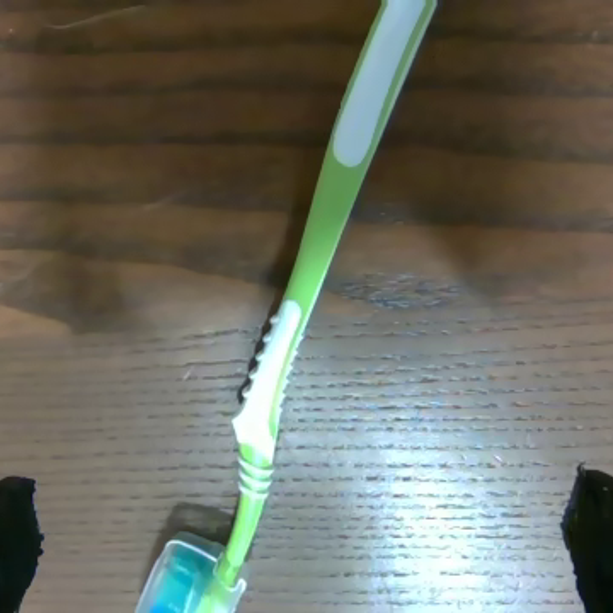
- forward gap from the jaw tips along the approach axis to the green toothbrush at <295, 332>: 1.5 inches
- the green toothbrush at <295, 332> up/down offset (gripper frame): 0.5 inches up
